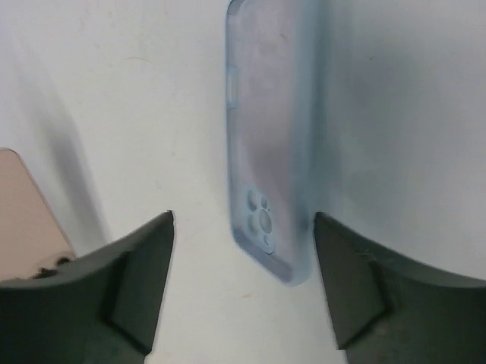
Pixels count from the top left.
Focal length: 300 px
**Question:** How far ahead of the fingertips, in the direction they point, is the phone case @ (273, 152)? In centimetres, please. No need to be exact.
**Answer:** ~4 cm

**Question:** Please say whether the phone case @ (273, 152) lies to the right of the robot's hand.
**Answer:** Yes

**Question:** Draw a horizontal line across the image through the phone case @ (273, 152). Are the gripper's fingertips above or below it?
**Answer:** Below

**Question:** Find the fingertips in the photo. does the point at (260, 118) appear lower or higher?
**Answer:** Higher

